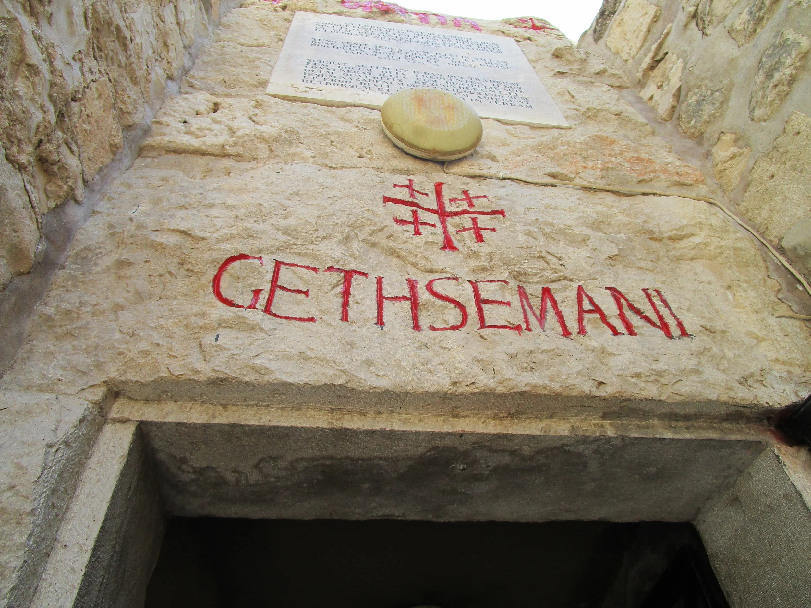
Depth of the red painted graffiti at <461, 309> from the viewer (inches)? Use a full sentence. The red painted graffiti at <461, 309> appears at a camera distance of 42 in.
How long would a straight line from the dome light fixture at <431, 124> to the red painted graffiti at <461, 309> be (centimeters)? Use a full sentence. The actual distance between the dome light fixture at <431, 124> and the red painted graffiti at <461, 309> is close to 57 cm.
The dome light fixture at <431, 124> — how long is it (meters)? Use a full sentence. Tip to tip, the dome light fixture at <431, 124> measures about 0.26 m.
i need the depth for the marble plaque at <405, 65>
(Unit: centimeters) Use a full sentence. Looking through the camera, the marble plaque at <405, 65> is about 183 cm away.
